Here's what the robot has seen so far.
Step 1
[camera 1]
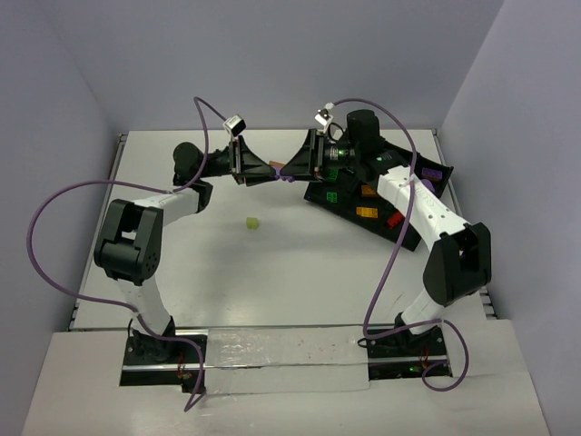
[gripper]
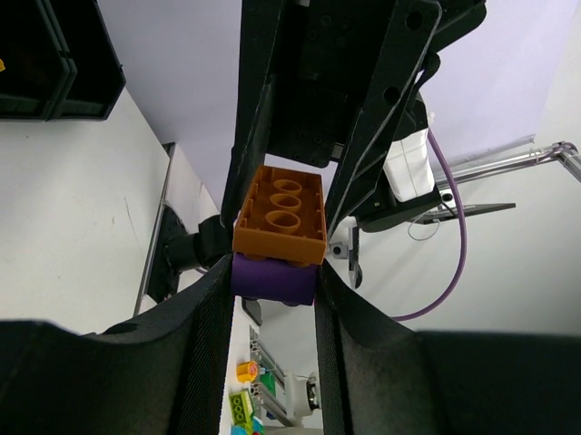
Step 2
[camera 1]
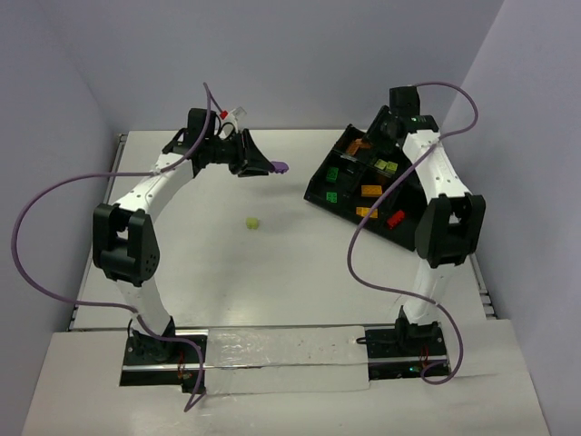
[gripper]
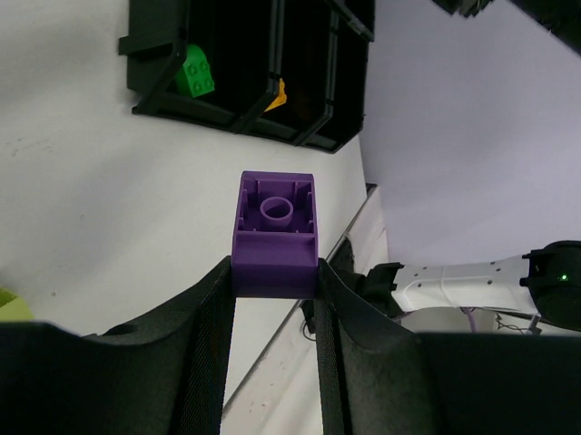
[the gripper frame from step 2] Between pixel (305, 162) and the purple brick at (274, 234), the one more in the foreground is the purple brick at (274, 234).
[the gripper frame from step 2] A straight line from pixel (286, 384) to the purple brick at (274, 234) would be 54.4 centimeters long.
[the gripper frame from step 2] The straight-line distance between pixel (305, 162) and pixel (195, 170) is 23.3 centimeters.
